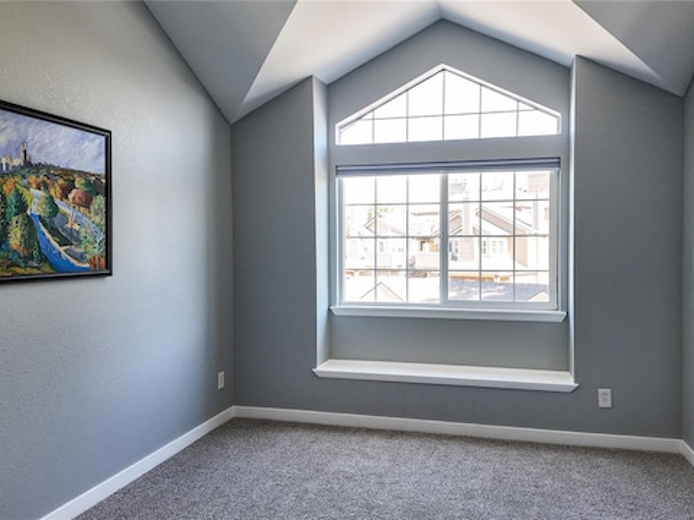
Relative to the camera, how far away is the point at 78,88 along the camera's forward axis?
258 centimetres

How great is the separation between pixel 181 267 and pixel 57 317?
93 cm

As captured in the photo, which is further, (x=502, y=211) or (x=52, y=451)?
(x=502, y=211)

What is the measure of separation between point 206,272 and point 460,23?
8.18ft

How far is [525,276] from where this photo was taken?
3.61 meters

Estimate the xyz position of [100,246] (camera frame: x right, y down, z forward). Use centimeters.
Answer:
(-125, -7, 269)

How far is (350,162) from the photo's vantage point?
389 cm

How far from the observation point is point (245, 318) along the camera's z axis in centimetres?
388

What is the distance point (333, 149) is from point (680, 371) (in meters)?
2.79

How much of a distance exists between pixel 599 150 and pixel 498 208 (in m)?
0.78

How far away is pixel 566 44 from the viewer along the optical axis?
3.11m

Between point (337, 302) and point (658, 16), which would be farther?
point (337, 302)

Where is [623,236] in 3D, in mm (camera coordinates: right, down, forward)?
(1744, -150, 3122)

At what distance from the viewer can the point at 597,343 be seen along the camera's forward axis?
10.4ft

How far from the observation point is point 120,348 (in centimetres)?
283

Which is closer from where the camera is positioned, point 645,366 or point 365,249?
point 645,366

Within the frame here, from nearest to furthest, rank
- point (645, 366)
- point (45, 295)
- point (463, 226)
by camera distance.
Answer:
1. point (45, 295)
2. point (645, 366)
3. point (463, 226)

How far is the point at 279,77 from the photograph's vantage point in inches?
137

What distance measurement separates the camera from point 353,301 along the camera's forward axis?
401 centimetres

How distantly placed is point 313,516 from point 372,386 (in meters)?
1.26

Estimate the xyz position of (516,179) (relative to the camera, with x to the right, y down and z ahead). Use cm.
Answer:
(121, -57, 359)

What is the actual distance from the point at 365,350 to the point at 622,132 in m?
2.32

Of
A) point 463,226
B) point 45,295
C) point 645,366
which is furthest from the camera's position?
point 463,226
